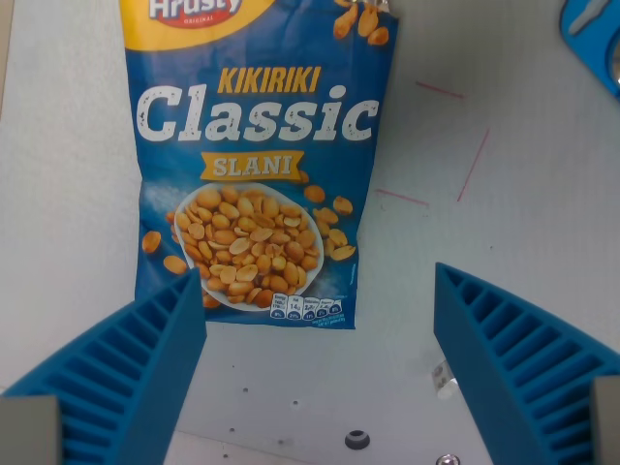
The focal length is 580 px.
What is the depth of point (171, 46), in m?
0.300
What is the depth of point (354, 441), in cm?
46.0
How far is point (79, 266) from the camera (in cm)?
38.9
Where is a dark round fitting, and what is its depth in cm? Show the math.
Pixel: (358, 440)
Edge pixels: (345, 440), (369, 440)
Span in the image = 369 - 345 = 24 px
Physical span ≈ 1.9 cm
Distance = focal length * physical span / span in the image = 580 * 1.9 / 24 = 45.9 cm
